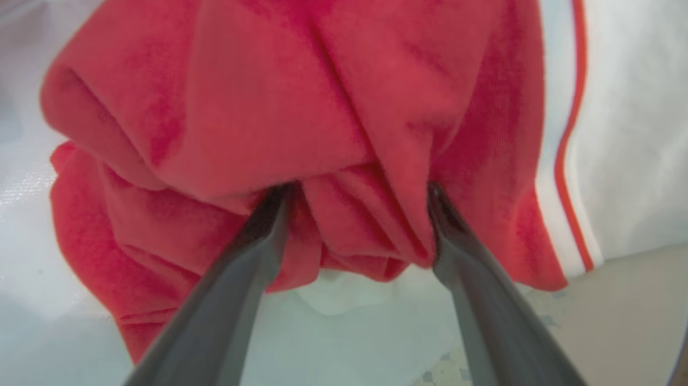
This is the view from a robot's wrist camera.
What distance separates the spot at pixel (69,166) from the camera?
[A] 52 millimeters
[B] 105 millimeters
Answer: [B]
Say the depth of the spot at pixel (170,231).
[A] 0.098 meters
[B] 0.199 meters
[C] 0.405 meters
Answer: [A]
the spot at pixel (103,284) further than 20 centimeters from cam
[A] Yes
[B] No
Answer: [B]
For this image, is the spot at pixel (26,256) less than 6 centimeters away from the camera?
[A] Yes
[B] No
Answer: [B]
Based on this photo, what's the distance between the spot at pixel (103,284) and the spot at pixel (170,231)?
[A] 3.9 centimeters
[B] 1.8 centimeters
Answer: [A]
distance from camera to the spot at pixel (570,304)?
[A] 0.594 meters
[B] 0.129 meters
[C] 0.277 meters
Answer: [B]
